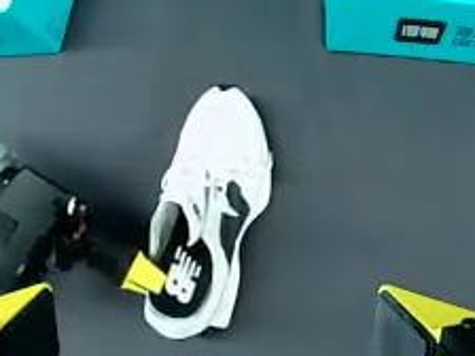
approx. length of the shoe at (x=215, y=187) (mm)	278
